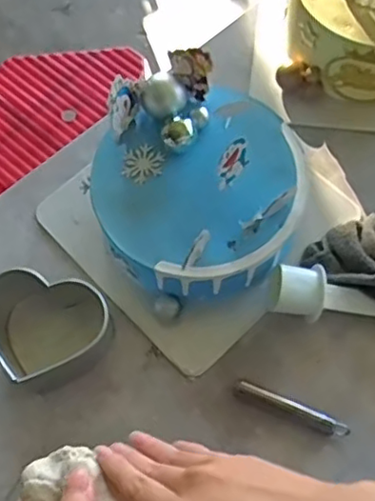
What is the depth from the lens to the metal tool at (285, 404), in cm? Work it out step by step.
Edges: (236, 382), (348, 435)
Real size across the view ≈ 12.2 cm
Apparent size = √((348 − 236)² + (435 − 382)²) = 124 px
Focal length ≈ 630 px
Distance from the camera = focal length × real size / apparent size = 630 × 12.2 / 124 = 62.0 cm
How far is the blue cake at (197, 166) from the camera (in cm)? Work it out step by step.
Edges: (170, 52), (260, 279)
Real size across the view ≈ 25.5 cm
Apparent size = √((260 − 170)² + (279 − 52)²) = 244 px
Distance from the camera = focal length × real size / apparent size = 630 × 25.5 / 244 = 65.8 cm
